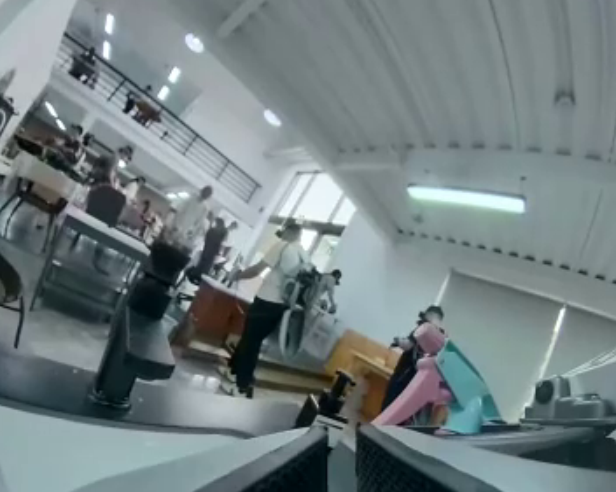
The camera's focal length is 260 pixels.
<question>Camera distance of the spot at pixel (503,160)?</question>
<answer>190 centimeters.</answer>
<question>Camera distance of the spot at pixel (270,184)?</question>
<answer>611 centimeters.</answer>
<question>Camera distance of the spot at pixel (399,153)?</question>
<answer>269 centimeters.</answer>
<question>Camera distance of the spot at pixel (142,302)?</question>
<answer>26 centimeters.</answer>
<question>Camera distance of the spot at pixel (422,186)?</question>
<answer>252 centimeters.</answer>
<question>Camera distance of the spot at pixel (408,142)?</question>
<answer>257 centimeters.</answer>
